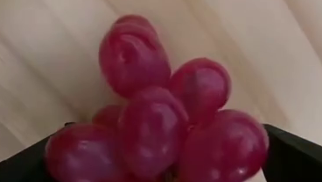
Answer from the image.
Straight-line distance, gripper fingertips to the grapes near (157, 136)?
38 mm
